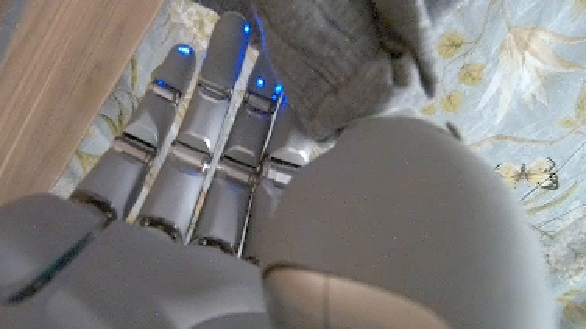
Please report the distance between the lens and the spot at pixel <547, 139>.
507 mm
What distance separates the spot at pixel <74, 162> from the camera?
570 mm
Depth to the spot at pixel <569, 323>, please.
584 mm
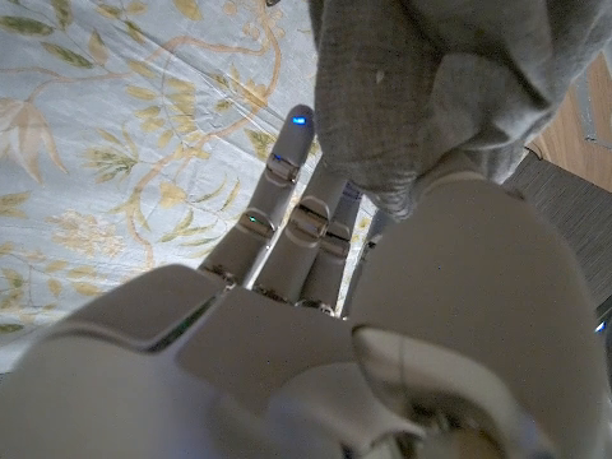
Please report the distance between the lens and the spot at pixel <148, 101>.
399 mm
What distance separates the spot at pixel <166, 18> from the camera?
361 mm
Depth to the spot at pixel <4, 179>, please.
390 mm
